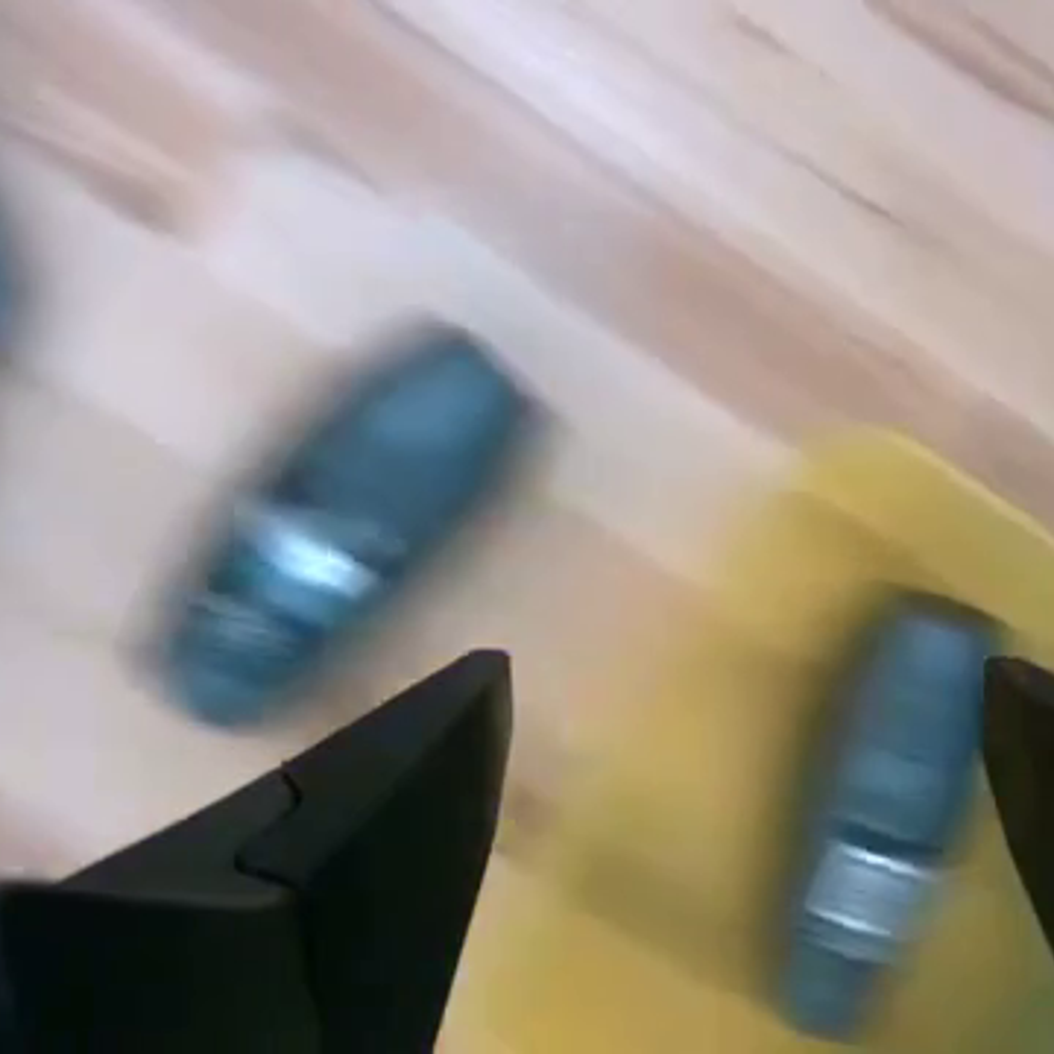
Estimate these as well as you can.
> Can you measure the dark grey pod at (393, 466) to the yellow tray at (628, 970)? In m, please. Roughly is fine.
0.14 m
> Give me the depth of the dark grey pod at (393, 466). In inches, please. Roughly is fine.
8 in
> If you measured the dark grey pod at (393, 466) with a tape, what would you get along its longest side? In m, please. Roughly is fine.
0.11 m
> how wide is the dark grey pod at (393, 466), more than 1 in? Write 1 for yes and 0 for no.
1
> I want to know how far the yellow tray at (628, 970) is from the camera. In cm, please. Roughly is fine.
25 cm
